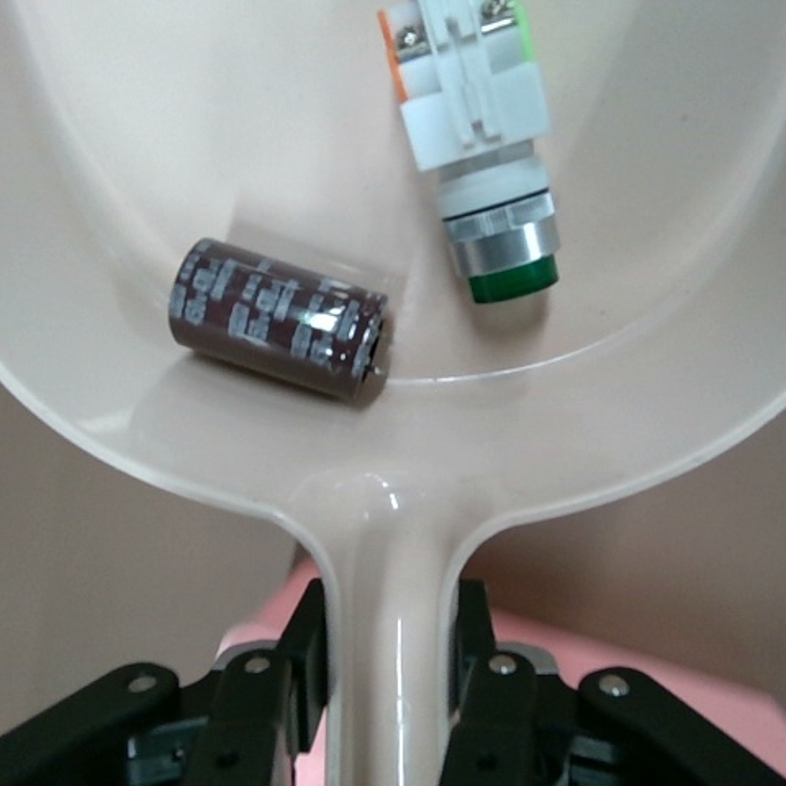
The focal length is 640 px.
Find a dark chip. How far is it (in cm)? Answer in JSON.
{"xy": [279, 318], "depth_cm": 16.3}
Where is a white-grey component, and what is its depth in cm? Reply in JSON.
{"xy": [470, 148], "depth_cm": 16.0}
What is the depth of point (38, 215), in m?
0.150
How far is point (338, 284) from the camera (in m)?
0.171
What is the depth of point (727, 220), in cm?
16.6
